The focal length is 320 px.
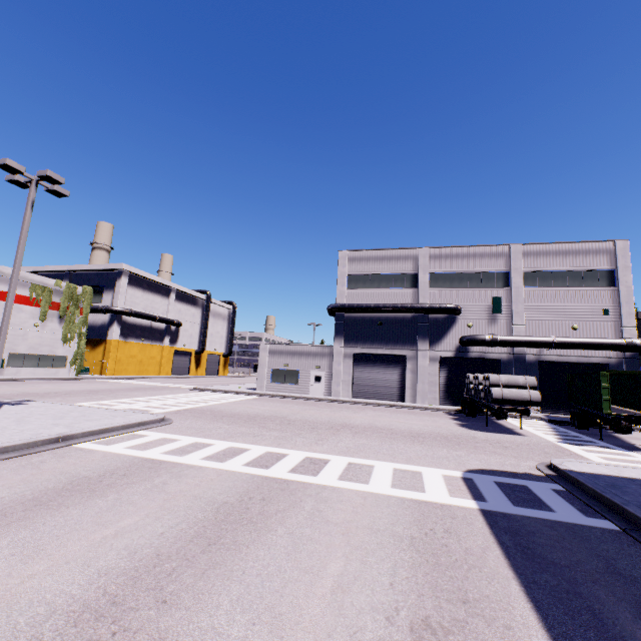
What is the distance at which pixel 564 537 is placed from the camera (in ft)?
19.9

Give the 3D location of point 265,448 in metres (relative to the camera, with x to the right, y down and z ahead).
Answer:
(-1.93, 4.52, 11.34)

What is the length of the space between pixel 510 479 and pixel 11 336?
145ft

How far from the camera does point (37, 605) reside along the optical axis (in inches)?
145

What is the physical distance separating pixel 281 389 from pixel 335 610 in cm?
2947

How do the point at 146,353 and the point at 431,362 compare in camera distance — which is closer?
the point at 431,362

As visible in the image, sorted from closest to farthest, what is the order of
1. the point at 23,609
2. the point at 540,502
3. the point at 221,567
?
the point at 23,609, the point at 221,567, the point at 540,502

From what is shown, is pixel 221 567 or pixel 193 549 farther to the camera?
pixel 193 549

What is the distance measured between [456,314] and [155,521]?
28.6 meters

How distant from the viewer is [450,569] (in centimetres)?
484

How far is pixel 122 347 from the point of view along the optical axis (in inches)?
1822

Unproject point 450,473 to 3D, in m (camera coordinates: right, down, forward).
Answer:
(3.92, 4.61, 9.68)

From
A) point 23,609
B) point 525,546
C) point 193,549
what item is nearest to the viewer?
point 23,609

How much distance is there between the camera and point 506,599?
425cm

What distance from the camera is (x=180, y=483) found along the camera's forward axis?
7.62m

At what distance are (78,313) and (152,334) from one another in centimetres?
1287

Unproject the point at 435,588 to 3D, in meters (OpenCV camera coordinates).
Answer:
(1.57, 3.67, 4.39)

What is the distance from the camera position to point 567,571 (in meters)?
4.97

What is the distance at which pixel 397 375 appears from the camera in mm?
30531

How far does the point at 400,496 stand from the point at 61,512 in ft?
22.6

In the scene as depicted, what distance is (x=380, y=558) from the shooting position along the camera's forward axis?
16.5 feet

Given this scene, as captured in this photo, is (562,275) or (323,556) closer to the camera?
(323,556)

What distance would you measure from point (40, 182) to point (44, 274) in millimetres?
47945
